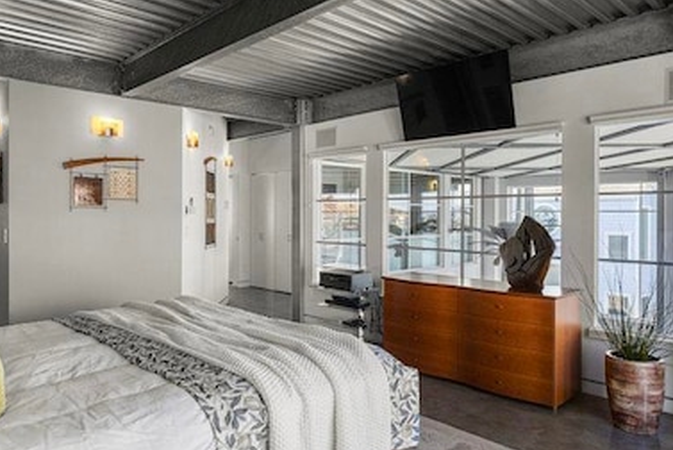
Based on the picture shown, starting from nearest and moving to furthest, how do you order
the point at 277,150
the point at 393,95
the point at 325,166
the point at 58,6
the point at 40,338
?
the point at 40,338
the point at 58,6
the point at 393,95
the point at 325,166
the point at 277,150

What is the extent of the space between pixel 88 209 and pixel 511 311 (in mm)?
4003

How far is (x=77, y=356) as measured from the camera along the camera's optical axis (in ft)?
7.61

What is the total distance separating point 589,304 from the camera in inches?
167

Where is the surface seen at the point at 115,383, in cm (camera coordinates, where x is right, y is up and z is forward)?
(-91, -65, 199)

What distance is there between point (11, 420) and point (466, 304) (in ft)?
11.2

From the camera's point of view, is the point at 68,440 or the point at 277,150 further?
the point at 277,150

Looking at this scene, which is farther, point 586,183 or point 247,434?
point 586,183

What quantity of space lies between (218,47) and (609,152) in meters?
3.20

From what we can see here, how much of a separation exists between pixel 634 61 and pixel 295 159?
367 cm

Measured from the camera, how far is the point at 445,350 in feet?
14.5

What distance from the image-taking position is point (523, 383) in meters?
3.92

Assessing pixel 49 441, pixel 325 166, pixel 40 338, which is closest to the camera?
pixel 49 441

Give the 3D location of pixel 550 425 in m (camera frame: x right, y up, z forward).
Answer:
(1.40, -1.33, 3.54)

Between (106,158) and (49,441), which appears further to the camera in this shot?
(106,158)

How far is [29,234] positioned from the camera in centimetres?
447

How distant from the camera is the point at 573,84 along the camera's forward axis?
4.32 metres

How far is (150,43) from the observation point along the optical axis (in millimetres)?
4233

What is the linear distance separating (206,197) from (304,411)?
571 centimetres

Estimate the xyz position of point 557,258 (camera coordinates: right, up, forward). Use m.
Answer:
(1.83, -0.28, 4.49)

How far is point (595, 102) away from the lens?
4201 mm

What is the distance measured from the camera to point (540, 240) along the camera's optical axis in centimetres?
411

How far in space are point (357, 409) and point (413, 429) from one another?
0.50 m
